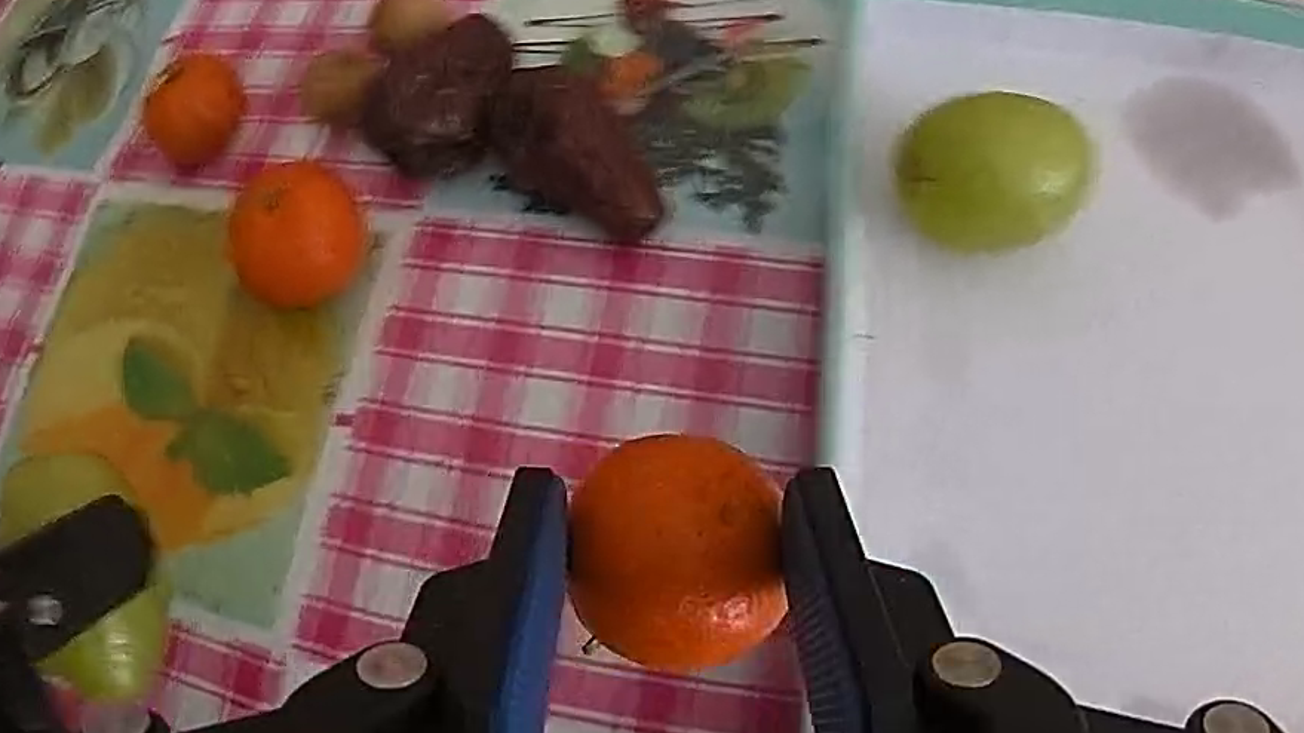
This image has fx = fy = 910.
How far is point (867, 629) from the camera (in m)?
0.085
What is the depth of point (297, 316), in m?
0.234
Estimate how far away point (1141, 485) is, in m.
0.191
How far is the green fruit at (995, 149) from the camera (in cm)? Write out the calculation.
Real size ≈ 3.7 cm
Edges: (995, 92), (995, 250)
Apparent size = 250 - 92 = 158 px
Depth = focal length × real size / apparent size = 910 × 3.7 / 158 = 21.3 cm
